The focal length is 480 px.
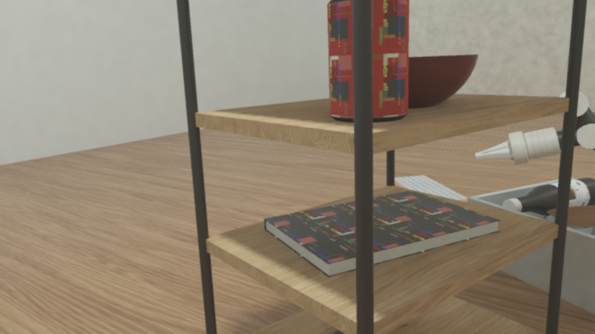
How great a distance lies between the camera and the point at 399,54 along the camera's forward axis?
417 millimetres

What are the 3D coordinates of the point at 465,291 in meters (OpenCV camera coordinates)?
(0.291, 0.215, 0.822)

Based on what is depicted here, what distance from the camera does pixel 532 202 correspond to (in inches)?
35.92

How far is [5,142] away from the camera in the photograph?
2.12 m

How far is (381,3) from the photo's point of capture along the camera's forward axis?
0.40 metres

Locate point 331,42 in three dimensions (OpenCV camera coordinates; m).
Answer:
(0.031, -0.112, 0.429)

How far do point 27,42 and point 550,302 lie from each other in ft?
7.53

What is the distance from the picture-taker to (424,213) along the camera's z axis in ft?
2.07

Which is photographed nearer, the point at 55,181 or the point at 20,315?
the point at 20,315

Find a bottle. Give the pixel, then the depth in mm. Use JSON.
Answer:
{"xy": [548, 195], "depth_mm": 920}

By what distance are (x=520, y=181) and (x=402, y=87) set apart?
1250 millimetres

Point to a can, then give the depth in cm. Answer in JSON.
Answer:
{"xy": [384, 59], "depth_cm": 41.1}

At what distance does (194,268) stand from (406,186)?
2.413 ft

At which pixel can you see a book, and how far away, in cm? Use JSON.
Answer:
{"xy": [393, 230], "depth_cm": 57.5}

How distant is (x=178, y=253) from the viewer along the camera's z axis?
1.04 m

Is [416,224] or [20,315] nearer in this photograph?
[416,224]

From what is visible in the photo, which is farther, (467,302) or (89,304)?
(89,304)

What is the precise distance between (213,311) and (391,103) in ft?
1.26

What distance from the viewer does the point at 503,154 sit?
3.979ft

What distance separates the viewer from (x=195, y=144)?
58.3cm
